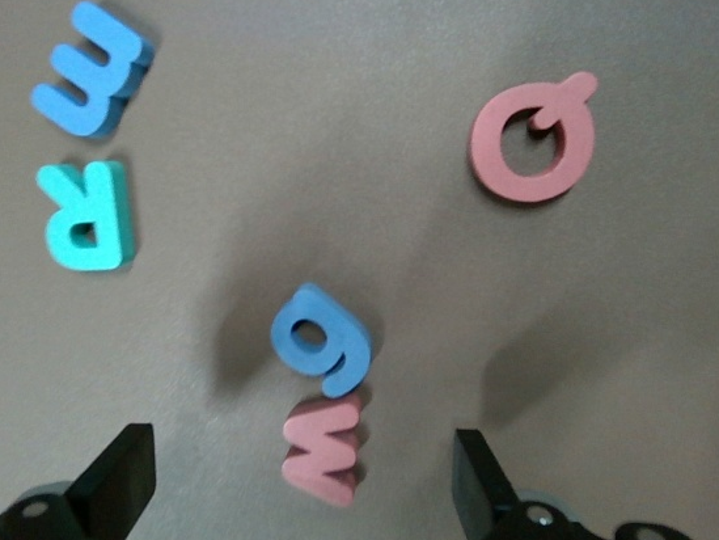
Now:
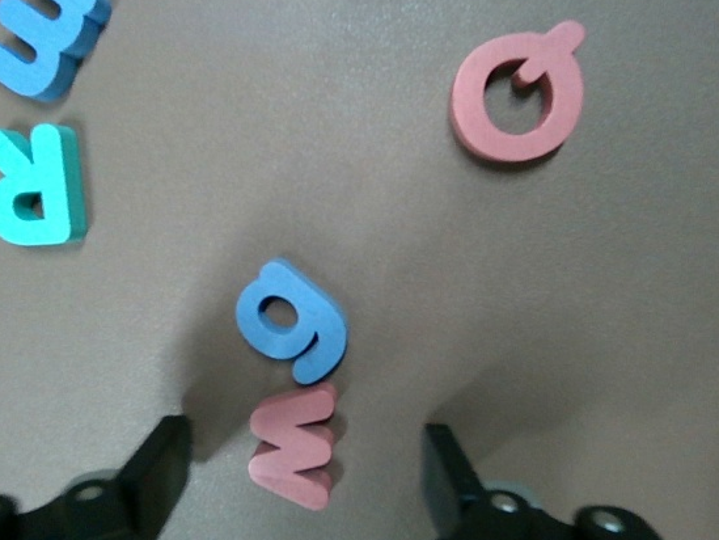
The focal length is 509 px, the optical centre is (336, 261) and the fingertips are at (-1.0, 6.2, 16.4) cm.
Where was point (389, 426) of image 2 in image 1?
[409, 433]
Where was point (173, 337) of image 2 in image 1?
[213, 351]
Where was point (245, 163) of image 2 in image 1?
[278, 196]
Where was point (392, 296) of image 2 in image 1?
[413, 318]
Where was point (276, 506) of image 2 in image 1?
[306, 502]
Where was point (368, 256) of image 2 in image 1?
[391, 282]
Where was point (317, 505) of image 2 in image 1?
[343, 502]
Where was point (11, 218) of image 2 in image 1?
[67, 246]
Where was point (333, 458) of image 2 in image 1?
[357, 461]
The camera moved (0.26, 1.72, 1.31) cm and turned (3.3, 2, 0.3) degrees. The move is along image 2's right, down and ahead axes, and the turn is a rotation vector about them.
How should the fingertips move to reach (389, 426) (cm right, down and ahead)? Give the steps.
Match in image 1: (409, 433)
Lens distortion: small
Corrected for the turn = (409, 433) rotated by (-3.3, -2, -0.3) degrees = (393, 465)
Disparity in y = 465 - 426 = 39 px
Pixels from centre = 465 - 261 = 204 px
Depth = (focal length * move down - pixels from centre * move ahead) / disparity = (509 * 1.72 - 204 * 1.31) / 39 = (875.48 - 267.24) / 39 = 608.24 / 39 = 15.6 cm
Right of the camera = (x - centre x) * depth / focal length = (389 - 336) * 15.6 / 509 = 1.6 cm
Down from the camera = (y - centre y) * depth / focal length = (426 - 261) * 15.6 / 509 = 5.1 cm
Offset = (right, down, depth) - fingertips = (1.6, 5.1, 15.6) - (-1.0, 6.2, 16.4) = (2.6, -1.1, -0.8) cm
Between the fingers? maybe
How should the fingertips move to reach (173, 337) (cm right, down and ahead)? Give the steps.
Match in image 1: (213, 351)
Lens distortion: small
Corrected for the turn = (213, 351) rotated by (-3.3, -2, -0.3) degrees = (193, 383)
Disparity in y = 383 - 337 = 46 px
Pixels from centre = 383 - 261 = 122 px
Depth = (focal length * move down - pixels from centre * move ahead) / disparity = (509 * 1.72 - 122 * 1.31) / 46 = (875.48 - 159.82) / 46 = 715.66 / 46 = 15.6 cm
Right of the camera = (x - centre x) * depth / focal length = (173 - 336) * 15.6 / 509 = -5.0 cm
Down from the camera = (y - centre y) * depth / focal length = (337 - 261) * 15.6 / 509 = 2.3 cm
Offset = (right, down, depth) - fingertips = (-5.0, 2.3, 15.6) - (-1.0, 6.2, 16.4) = (-4.0, -3.9, -0.8) cm
Between the fingers? no
